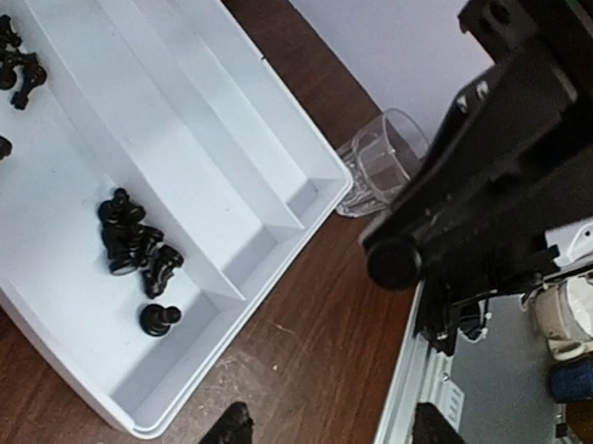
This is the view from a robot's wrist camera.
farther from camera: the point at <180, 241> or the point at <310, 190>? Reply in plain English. My answer is the point at <310, 190>.
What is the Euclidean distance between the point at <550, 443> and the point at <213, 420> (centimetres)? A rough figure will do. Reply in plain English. 67 cm or so.
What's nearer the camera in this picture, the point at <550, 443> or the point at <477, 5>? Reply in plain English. The point at <477, 5>.
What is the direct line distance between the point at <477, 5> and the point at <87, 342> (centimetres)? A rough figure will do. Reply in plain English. Straight line: 24 cm.
